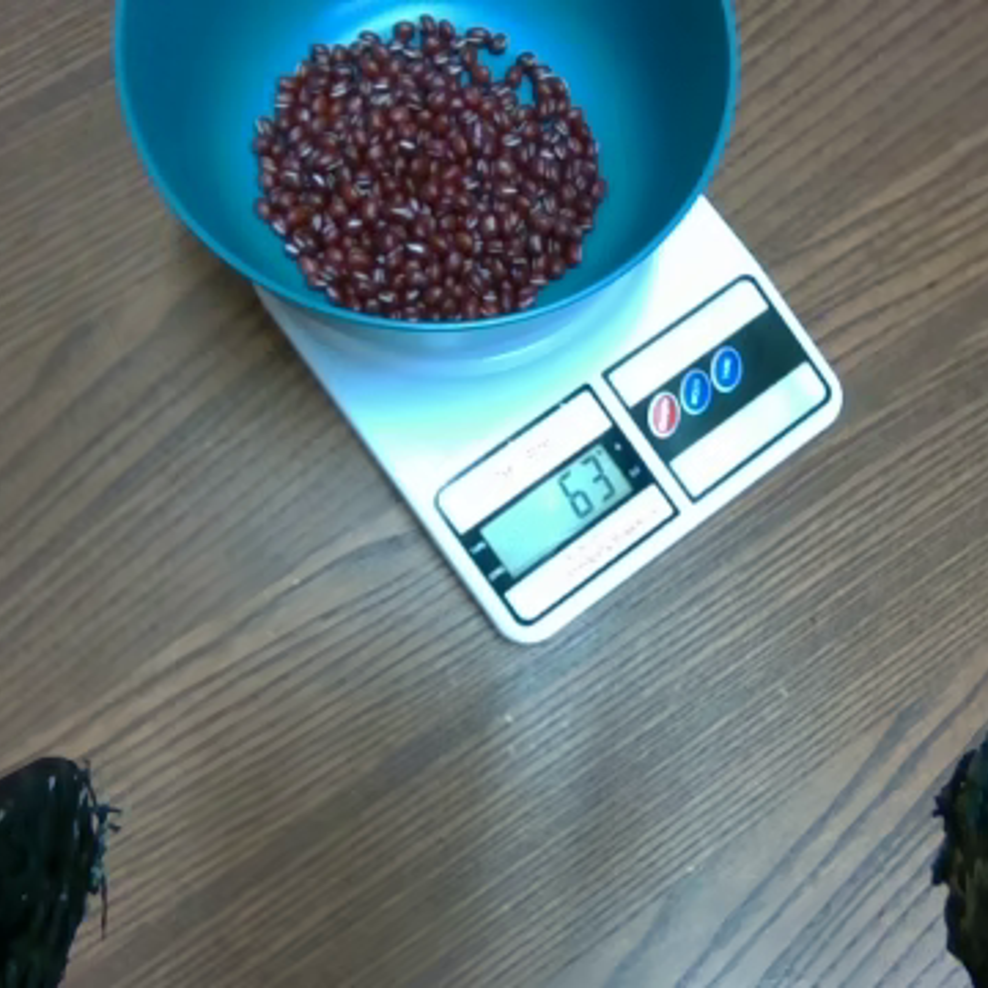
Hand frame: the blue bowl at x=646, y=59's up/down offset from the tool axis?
Up: 0.073 m
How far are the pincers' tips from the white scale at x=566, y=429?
0.219 m
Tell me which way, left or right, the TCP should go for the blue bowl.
Right
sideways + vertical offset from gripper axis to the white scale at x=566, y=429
Right: 0.012 m; down: 0.042 m
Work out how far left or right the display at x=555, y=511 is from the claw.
Right: 0.009 m
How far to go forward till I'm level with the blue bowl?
0.245 m
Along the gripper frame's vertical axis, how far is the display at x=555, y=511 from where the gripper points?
Down: 0.067 m
